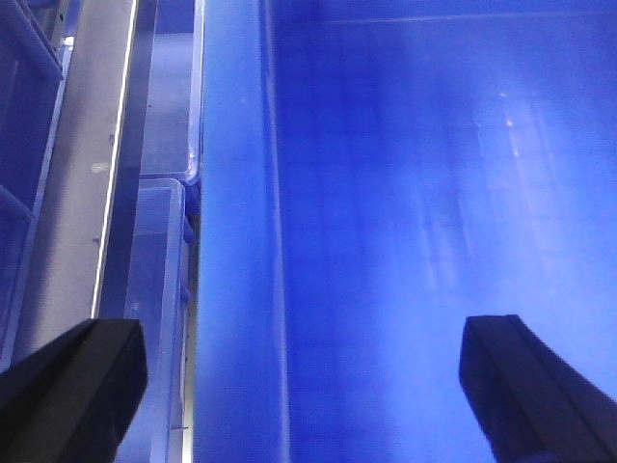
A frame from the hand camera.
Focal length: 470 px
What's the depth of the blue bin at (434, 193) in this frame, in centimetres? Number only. 28.3
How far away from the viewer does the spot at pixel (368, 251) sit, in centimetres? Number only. 27.1
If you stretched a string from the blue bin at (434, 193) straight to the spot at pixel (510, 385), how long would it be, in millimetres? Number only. 206
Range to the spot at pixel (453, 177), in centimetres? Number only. 28.7
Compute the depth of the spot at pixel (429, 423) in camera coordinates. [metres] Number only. 0.239
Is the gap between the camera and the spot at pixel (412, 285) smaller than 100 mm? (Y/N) N
